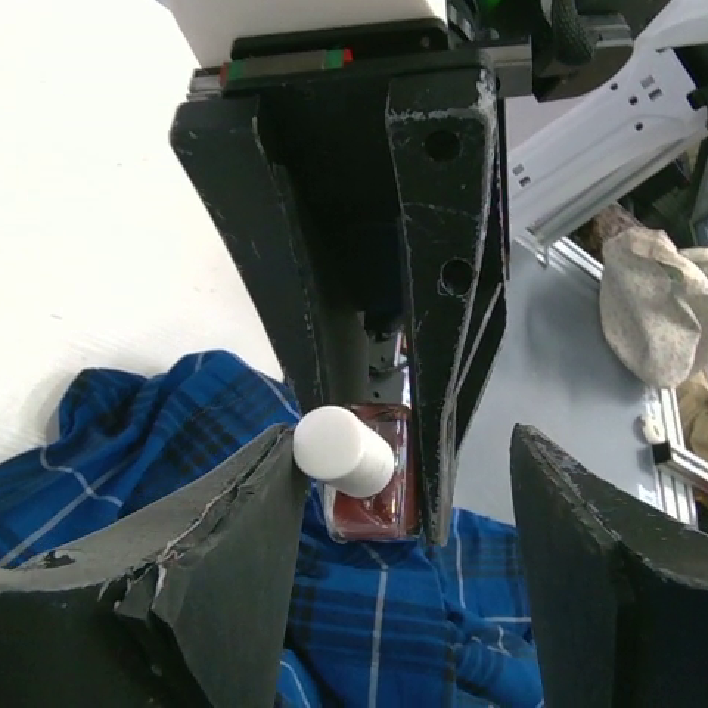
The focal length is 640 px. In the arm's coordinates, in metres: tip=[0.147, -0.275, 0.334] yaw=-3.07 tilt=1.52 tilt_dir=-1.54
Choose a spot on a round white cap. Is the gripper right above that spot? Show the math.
Round white cap: at (342, 453)
Spot straight below the gripper: (392, 448)
Error right in the image ≈ -0.019 m
Error up in the image ≈ -0.012 m
Image right, in the arm's axes = (cos(yaw), sin(yaw)) = (cos(-3.07), sin(-3.07)) = (-0.997, -0.072)
Image up, in the arm's axes = (-sin(yaw), cos(yaw)) = (0.072, -0.997)
Move = error right × image right + error up × image up = -0.019 × (-0.997, -0.072) + (-0.012) × (0.072, -0.997) = (0.018, 0.013) m
New position = tip + move = (0.147, -0.275) + (0.018, 0.013) = (0.165, -0.262) m
Distance to move = √(0.018² + 0.013²) = 0.022 m
Lined up (within 0.02 m)? 0.022 ≥ 0.02, so no
